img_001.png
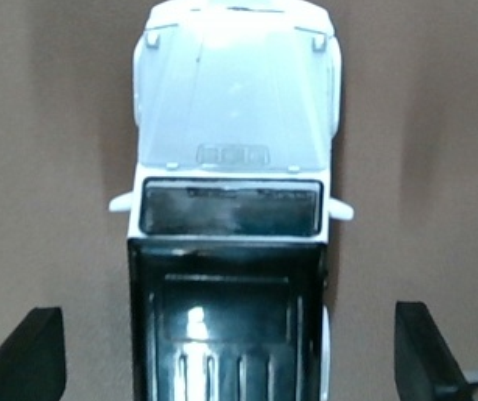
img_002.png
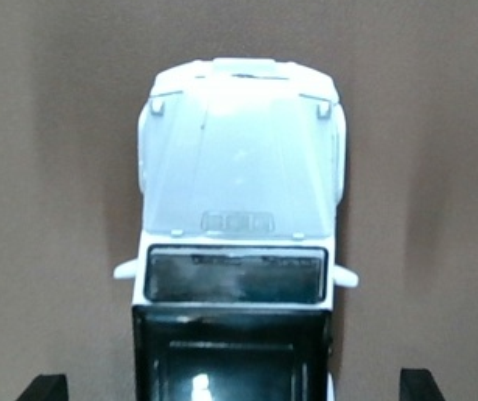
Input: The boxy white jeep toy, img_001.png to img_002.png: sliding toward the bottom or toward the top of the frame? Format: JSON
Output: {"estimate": "toward the bottom"}
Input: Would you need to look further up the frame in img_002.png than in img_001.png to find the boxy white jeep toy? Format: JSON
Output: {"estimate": "no"}
